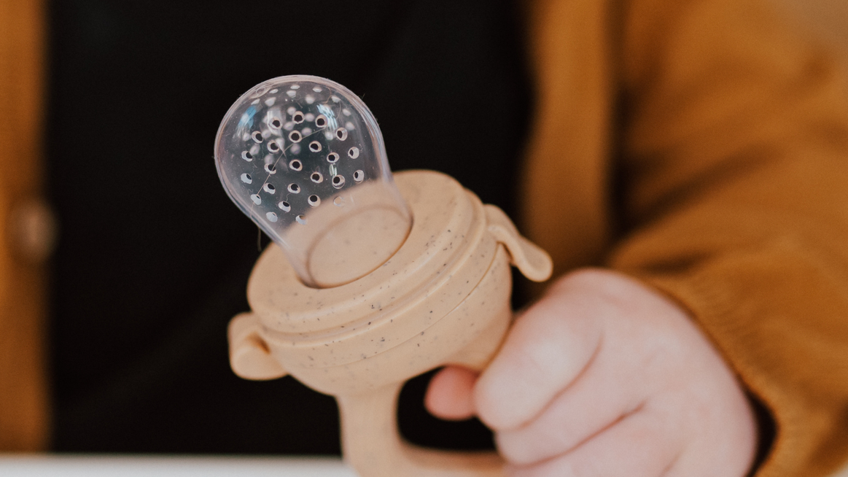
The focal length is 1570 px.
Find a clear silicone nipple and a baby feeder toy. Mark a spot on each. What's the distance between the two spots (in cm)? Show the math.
Clear silicone nipple: pixel (314, 176), depth ~ 29.1 cm
Baby feeder toy: pixel (367, 278), depth ~ 28.3 cm
Offset in the image plane ~ 2.1 cm
Depth offset = 29.1 - 28.3 = 0.8 cm
Straight-line distance = sqrt(offset in the image plane**2 + depth offset**2) = sqrt(2.1**2 + 0.8**2) = 2.2 cm
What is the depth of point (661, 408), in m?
0.323
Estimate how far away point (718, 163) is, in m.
0.427
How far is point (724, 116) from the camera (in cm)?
43.2
